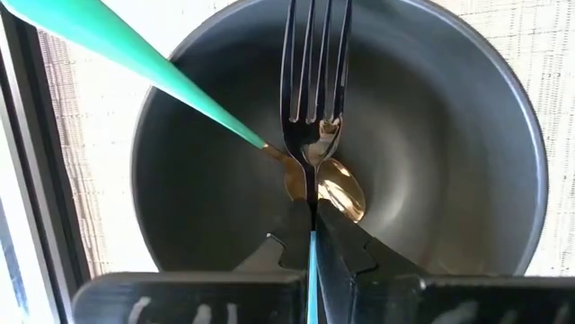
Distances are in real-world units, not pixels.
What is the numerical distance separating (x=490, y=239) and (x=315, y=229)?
0.092m

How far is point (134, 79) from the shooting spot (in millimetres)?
226

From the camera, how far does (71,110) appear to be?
0.781ft

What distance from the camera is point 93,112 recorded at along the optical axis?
0.236m

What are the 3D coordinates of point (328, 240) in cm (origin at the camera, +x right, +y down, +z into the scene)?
(1.1, 2.1, 8.1)

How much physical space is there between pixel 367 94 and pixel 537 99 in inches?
4.21

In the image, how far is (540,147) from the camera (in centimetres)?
11.2

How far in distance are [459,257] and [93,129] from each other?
27.4cm

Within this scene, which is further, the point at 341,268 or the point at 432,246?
the point at 432,246

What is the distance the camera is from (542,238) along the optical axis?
18.9 cm

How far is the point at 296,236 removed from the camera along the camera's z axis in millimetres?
74

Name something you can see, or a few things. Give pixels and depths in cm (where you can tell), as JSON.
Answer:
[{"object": "gold spoon", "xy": [328, 184], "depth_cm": 18.4}, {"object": "dark fork", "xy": [312, 144]}]

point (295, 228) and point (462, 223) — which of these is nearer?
point (295, 228)

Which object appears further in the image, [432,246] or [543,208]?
[432,246]

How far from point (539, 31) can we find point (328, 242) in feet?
0.634

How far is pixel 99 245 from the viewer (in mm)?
255

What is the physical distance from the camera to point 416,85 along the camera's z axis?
0.485 feet

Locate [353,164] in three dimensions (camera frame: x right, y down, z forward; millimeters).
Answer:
(41, 0, 186)
